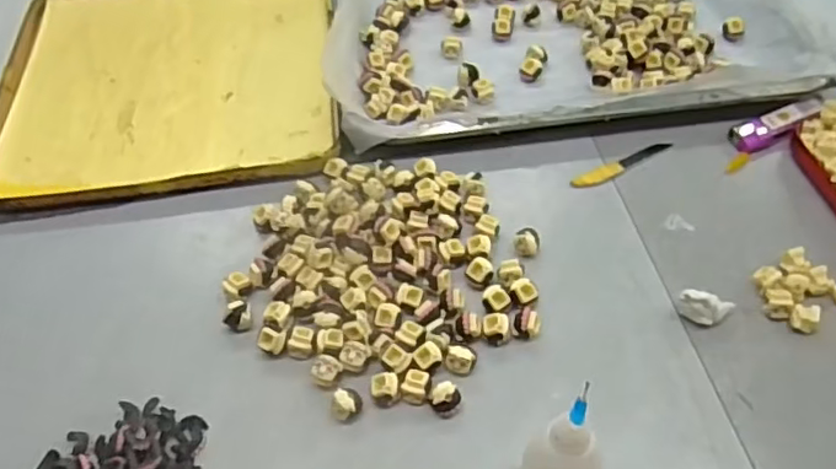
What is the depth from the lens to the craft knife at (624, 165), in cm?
47.1
